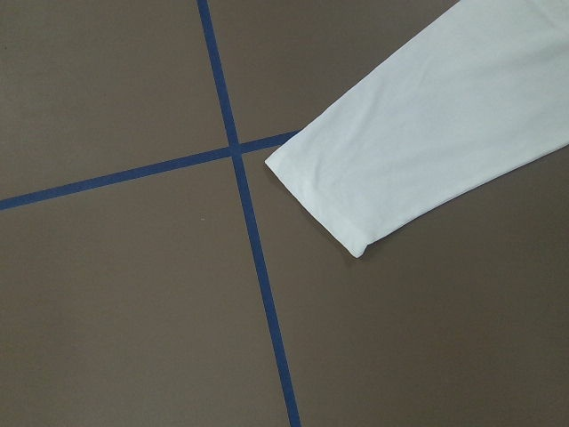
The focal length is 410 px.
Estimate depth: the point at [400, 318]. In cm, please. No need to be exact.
39cm.

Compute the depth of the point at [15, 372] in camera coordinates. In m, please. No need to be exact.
0.40m.

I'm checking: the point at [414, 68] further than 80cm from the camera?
No.

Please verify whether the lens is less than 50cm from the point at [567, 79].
Yes.

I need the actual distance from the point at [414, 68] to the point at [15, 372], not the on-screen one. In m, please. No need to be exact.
0.49m.

